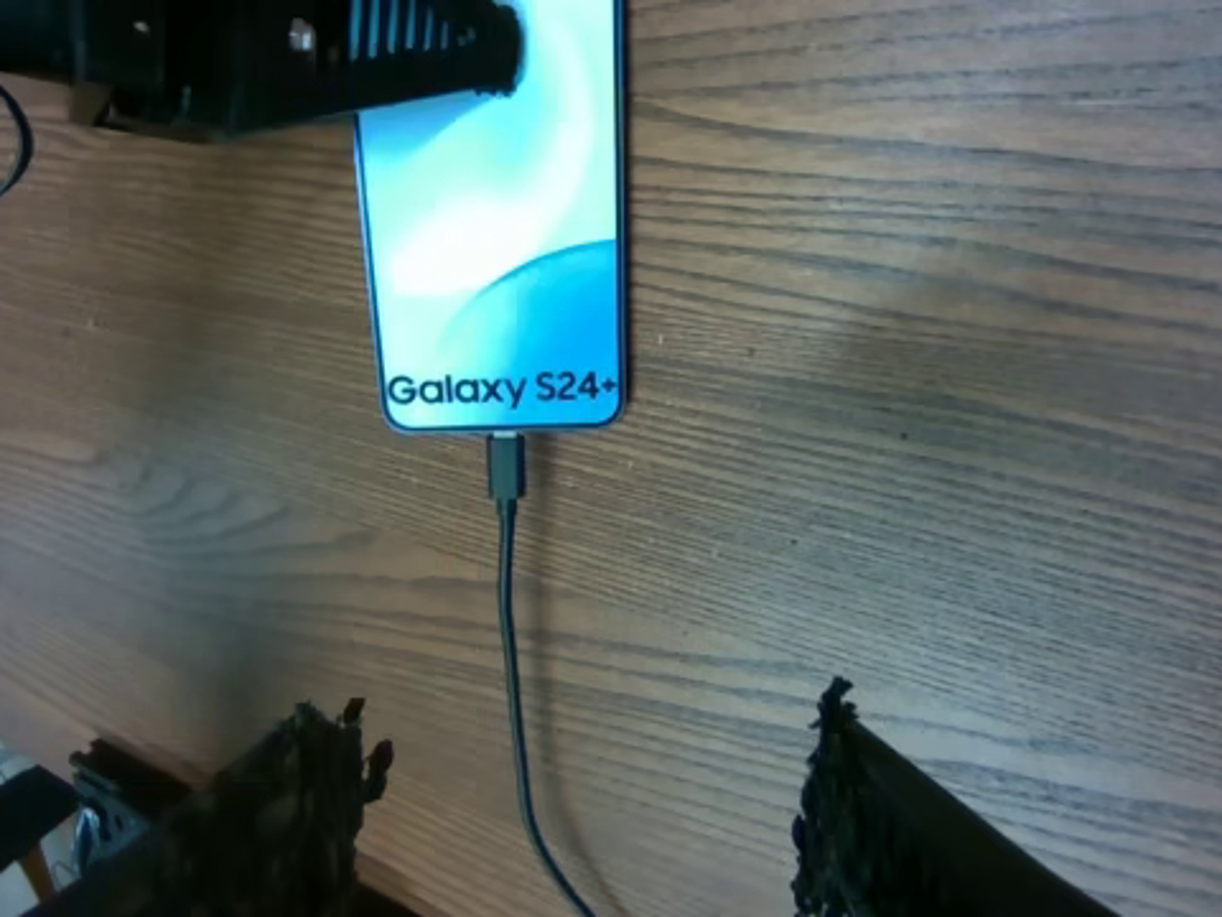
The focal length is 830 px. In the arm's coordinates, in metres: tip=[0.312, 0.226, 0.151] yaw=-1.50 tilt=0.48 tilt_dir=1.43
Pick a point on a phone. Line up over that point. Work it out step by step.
Phone: at (492, 182)
Spot straight below the gripper: (857, 413)
Gap right in the image ~ -0.112 m
Gap up in the image ~ 0.061 m
Image right, in the arm's axes = (cos(yaw), sin(yaw)) = (cos(-1.50), sin(-1.50)) = (0.071, -0.997)
Image up, in the arm's axes = (-sin(yaw), cos(yaw)) = (0.997, 0.071)
Move = gap right * image right + gap up * image up = -0.112 * (0.071, -0.997) + 0.061 * (0.997, 0.071) = (0.053, 0.116) m
Target = tip + move = (0.312, 0.226) + (0.053, 0.116) = (0.365, 0.342) m
Distance to move = sqrt(0.053**2 + 0.116**2) = 0.128 m
Already lined up (within 0.02 m)? 0.128 >= 0.02, so no
